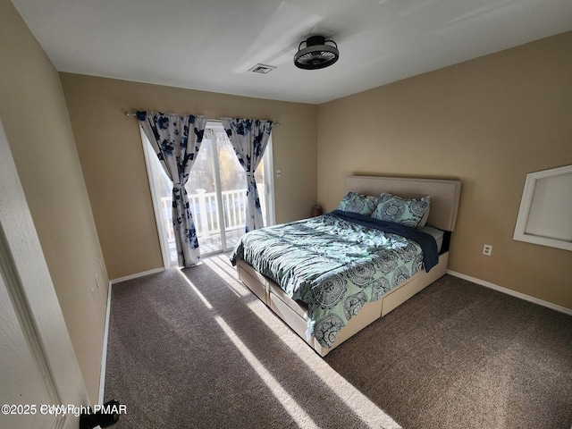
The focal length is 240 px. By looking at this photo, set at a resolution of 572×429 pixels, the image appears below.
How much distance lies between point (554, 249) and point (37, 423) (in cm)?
344

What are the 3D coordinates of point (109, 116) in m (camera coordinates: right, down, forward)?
(-1.99, -1.10, 2.67)

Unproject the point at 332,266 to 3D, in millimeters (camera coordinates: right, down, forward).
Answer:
(384, 436, 1970)

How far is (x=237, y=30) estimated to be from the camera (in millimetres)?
1770

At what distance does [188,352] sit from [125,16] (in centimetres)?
247

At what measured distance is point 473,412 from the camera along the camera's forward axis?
1.41m

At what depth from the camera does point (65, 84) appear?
2406 millimetres

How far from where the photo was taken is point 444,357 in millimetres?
1783

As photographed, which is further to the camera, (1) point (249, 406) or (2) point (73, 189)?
(2) point (73, 189)

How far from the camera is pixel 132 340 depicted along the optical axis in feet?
6.76

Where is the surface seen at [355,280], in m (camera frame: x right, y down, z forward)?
(0.55, 0.53, 1.89)

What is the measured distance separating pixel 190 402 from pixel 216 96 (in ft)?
11.1

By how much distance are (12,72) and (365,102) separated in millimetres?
3600

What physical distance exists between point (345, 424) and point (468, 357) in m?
1.12

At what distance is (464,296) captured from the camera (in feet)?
8.23

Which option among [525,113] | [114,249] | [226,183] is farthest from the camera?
[226,183]

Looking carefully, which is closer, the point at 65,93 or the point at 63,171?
the point at 63,171

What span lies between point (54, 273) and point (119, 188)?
197cm

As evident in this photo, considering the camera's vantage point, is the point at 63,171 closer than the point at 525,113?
Yes

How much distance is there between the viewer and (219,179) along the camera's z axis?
3576 mm

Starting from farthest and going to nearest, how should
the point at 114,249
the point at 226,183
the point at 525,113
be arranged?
the point at 226,183, the point at 114,249, the point at 525,113

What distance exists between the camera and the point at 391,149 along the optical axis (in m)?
3.32

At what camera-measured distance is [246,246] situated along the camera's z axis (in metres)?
2.69
